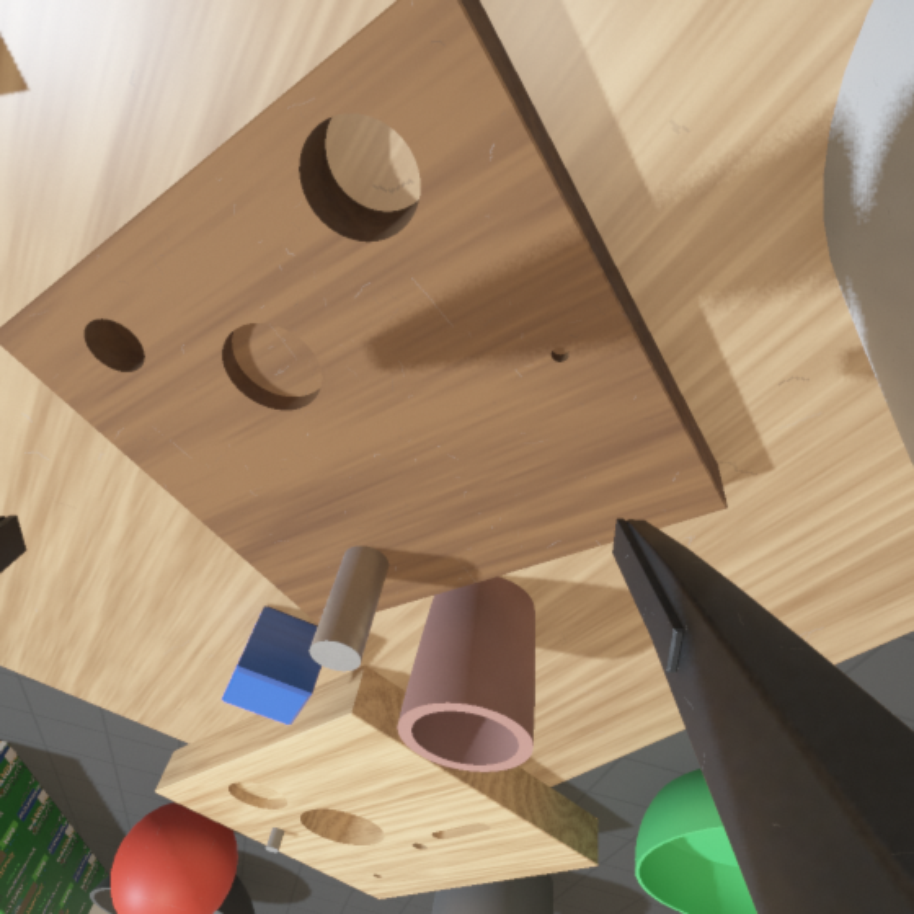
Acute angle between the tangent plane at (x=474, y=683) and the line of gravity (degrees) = 1 degree
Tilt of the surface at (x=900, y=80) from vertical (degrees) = 5 degrees
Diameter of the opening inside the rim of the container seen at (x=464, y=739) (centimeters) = 3.5 cm
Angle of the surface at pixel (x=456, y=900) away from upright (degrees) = 3 degrees
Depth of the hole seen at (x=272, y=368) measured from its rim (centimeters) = 0.6 cm
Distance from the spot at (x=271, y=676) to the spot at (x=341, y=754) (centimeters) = 7.2 cm
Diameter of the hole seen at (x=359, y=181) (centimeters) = 2.5 cm
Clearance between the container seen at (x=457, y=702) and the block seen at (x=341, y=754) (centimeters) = 5.2 cm
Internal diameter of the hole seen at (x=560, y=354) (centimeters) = 0.4 cm
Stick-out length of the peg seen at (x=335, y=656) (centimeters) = 3.5 cm
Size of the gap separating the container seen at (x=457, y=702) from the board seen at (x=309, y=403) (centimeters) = 1.0 cm
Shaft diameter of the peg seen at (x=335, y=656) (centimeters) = 1.5 cm
